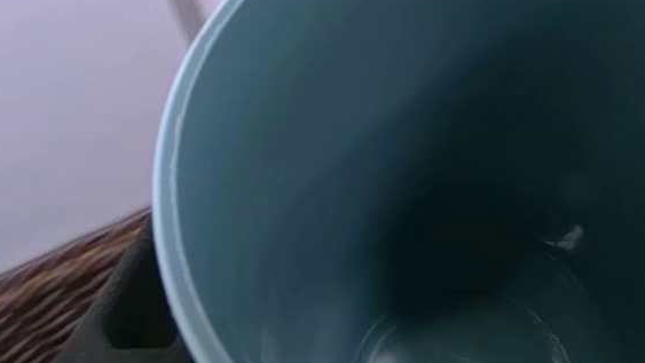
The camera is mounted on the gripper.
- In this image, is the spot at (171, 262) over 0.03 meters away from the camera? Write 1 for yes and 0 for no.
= 1
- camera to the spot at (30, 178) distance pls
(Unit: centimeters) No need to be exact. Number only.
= 26
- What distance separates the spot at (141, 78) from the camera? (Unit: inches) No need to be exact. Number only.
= 10
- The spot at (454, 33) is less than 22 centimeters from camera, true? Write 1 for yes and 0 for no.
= 1
